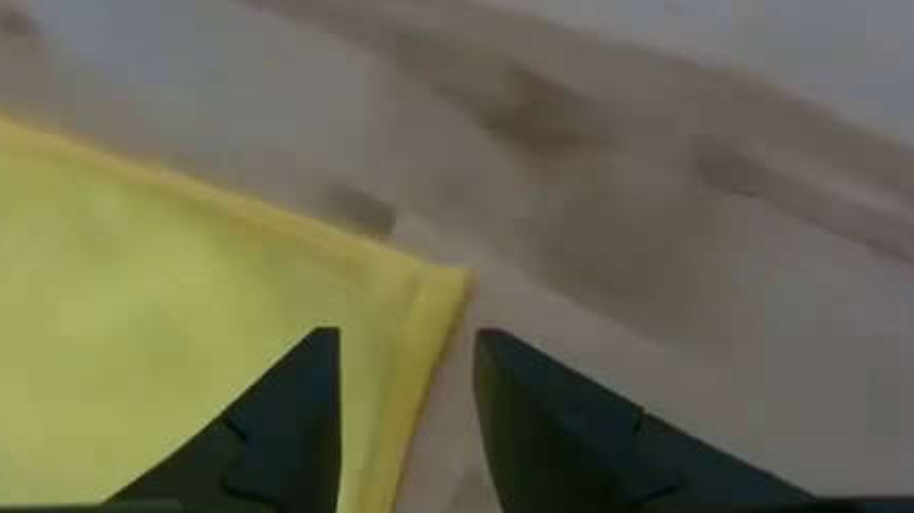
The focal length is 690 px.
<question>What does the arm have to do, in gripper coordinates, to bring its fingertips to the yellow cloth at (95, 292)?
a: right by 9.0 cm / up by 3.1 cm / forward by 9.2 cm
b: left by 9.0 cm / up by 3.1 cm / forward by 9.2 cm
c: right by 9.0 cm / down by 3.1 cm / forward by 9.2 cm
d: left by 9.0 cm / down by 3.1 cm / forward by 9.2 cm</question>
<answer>d</answer>
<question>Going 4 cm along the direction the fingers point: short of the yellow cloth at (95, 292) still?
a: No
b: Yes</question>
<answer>b</answer>
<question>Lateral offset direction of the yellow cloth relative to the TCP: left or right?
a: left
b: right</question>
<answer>a</answer>
